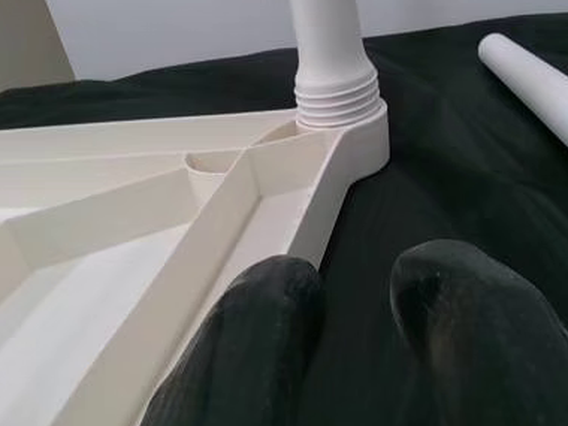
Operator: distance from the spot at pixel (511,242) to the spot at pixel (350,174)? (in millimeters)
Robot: About 92mm.
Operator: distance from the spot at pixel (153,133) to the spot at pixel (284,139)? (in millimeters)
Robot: About 82mm.
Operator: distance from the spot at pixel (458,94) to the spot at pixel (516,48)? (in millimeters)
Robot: About 46mm.
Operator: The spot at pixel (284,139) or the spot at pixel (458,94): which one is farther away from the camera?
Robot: The spot at pixel (458,94).
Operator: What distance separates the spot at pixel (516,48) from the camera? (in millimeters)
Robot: About 384mm.
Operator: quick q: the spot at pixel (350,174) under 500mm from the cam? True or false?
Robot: True.
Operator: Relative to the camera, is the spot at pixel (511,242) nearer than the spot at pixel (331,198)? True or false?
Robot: True.
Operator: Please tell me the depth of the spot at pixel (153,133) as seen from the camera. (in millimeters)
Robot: About 343mm.
